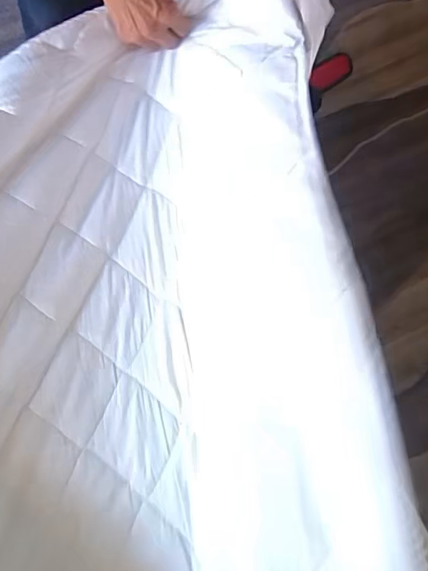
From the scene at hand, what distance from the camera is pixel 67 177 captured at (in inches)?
23.36

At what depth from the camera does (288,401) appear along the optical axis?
50.3 centimetres

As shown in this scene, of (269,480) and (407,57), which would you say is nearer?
(269,480)

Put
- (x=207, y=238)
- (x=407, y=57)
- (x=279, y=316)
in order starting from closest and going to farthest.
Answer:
(x=279, y=316)
(x=207, y=238)
(x=407, y=57)

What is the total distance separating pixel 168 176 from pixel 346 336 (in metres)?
0.309

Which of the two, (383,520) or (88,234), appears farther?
(88,234)

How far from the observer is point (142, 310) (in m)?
0.610

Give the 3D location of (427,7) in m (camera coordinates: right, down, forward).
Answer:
(0.574, -0.769, 1.284)

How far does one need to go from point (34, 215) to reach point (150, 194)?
16.4cm

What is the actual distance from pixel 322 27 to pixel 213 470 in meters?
0.496

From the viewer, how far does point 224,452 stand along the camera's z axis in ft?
1.825

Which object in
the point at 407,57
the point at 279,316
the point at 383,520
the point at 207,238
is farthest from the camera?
the point at 407,57

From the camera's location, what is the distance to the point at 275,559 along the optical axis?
0.496m

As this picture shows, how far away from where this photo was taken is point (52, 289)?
60.1 cm

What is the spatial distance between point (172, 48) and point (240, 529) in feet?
1.935

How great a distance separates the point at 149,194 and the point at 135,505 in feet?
1.300

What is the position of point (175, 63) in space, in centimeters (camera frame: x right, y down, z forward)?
(-5.4, -30.4, 58.7)

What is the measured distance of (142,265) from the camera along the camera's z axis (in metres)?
0.610

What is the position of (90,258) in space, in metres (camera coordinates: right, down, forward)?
(-0.175, -0.039, 0.611)

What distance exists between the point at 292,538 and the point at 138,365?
250mm

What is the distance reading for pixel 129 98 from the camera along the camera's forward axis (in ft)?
1.959

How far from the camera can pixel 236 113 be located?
0.524 m

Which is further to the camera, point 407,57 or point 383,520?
point 407,57
